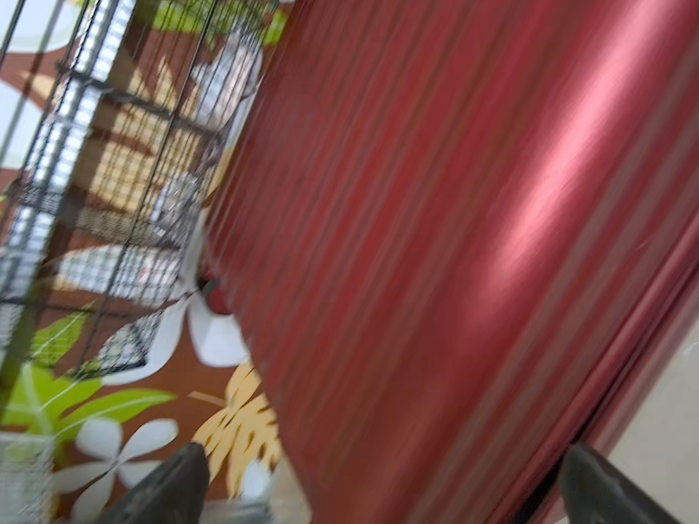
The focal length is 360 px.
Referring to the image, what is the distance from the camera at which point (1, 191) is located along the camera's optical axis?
1.298 ft

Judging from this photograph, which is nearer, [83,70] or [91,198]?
[83,70]

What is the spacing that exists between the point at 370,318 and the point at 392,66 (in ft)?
0.412

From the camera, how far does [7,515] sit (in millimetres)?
341

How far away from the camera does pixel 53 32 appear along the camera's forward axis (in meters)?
0.386

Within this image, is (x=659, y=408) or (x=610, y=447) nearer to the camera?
(x=610, y=447)

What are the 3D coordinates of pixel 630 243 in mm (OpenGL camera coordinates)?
(111, 7, -133)

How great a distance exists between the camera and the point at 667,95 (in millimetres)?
109

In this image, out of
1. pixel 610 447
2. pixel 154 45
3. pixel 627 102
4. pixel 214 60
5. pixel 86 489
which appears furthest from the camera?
pixel 86 489

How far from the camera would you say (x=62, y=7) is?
384 mm

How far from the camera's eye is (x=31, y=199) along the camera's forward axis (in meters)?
0.396

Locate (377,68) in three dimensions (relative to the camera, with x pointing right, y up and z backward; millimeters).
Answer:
(17, 103, -206)

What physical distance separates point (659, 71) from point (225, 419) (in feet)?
2.101

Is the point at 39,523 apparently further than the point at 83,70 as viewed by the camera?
No

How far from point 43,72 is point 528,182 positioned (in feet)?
1.552

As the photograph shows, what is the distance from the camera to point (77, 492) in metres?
0.509

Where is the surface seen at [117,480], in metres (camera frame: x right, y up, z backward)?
(-0.312, -0.279, -0.533)

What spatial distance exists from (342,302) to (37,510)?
36.6cm

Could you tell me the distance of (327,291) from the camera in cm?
21.1

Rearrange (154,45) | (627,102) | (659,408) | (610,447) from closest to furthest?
(627,102) < (610,447) < (659,408) < (154,45)

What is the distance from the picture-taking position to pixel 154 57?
0.431 metres

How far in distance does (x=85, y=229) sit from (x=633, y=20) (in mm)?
508

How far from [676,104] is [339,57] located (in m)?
0.195
